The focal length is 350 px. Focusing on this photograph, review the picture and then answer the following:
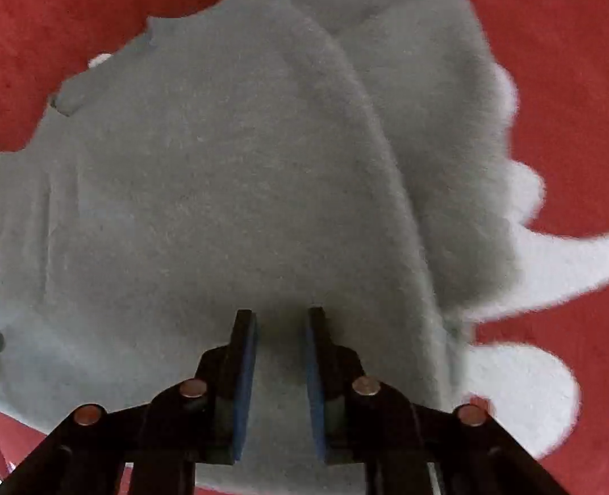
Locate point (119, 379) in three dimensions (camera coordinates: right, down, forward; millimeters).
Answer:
(-89, 66, 145)

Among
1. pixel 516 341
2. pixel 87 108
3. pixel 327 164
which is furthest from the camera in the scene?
pixel 87 108

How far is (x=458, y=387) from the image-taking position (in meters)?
0.109

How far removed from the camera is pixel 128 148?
171 millimetres

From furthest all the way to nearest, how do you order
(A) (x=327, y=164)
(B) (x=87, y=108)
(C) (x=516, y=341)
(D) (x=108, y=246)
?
(B) (x=87, y=108), (D) (x=108, y=246), (A) (x=327, y=164), (C) (x=516, y=341)

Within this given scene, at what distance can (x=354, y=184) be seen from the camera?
129 mm

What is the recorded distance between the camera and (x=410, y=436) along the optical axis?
6.4 centimetres

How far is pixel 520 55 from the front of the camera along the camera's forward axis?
12.0 centimetres

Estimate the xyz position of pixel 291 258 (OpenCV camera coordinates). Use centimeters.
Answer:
(-0.5, 0.4, 13.1)

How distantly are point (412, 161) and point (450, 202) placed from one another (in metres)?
0.022

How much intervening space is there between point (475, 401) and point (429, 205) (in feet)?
0.243

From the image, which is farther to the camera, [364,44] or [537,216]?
[364,44]

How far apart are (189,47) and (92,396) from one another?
0.206m

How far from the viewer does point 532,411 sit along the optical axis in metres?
0.098

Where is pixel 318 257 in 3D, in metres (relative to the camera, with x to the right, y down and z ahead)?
(0.005, 0.004, 0.128)

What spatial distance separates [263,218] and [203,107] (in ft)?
0.233

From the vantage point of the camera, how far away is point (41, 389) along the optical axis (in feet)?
0.532

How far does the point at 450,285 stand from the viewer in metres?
0.115

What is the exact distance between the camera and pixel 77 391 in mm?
152

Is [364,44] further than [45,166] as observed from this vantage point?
No

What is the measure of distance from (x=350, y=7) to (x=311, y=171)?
0.306ft

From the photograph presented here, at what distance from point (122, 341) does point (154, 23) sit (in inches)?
7.88

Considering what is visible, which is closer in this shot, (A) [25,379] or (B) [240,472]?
(B) [240,472]
